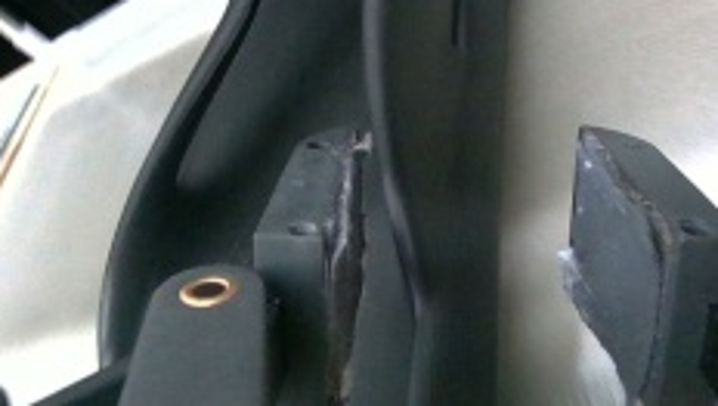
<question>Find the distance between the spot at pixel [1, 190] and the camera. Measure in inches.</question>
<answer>13.6 inches</answer>
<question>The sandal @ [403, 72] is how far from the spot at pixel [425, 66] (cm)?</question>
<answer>0.8 centimeters</answer>
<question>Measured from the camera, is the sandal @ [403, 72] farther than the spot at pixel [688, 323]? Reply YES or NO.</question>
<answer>YES</answer>
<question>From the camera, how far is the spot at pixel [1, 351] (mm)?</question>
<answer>260 millimeters</answer>
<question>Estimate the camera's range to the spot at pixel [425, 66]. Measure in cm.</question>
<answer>13.6 centimeters</answer>
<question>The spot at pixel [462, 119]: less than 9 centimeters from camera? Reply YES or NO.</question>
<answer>NO</answer>
